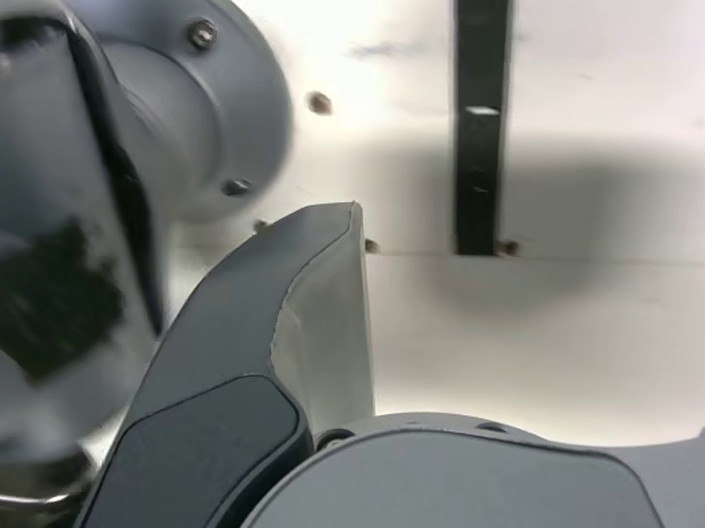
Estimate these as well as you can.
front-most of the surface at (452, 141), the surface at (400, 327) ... The surface at (452, 141)
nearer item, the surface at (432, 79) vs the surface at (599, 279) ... The surface at (432, 79)
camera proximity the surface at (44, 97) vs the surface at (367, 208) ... The surface at (44, 97)
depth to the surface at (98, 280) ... 0.138 meters
